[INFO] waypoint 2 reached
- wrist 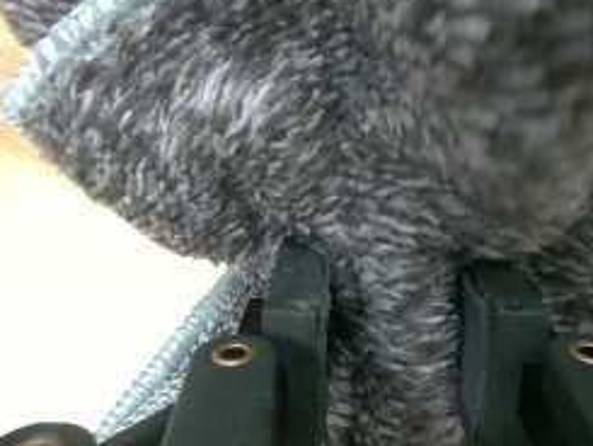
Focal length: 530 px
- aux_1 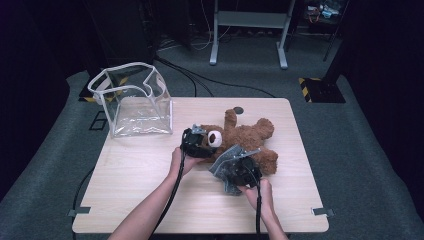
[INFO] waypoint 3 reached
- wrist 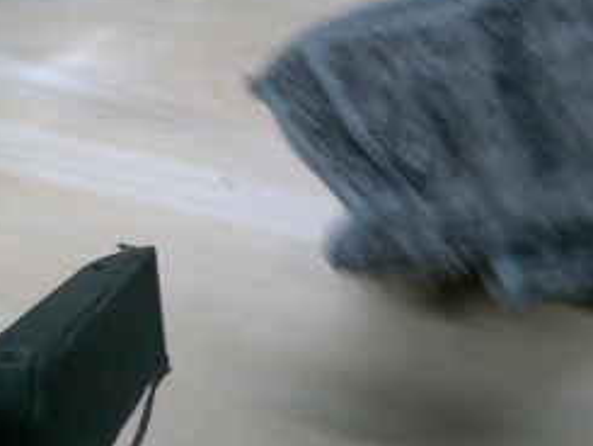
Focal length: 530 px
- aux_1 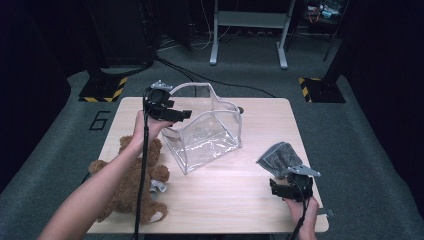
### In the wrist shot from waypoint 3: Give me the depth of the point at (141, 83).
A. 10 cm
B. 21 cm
B. 21 cm

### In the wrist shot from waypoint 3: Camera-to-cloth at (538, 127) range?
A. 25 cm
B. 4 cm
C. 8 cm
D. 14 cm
D. 14 cm

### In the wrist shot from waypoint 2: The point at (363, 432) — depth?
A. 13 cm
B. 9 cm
B. 9 cm

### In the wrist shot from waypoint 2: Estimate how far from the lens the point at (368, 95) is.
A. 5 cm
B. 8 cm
B. 8 cm

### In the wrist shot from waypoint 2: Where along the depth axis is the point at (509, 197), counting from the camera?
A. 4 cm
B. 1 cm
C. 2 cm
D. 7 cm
D. 7 cm

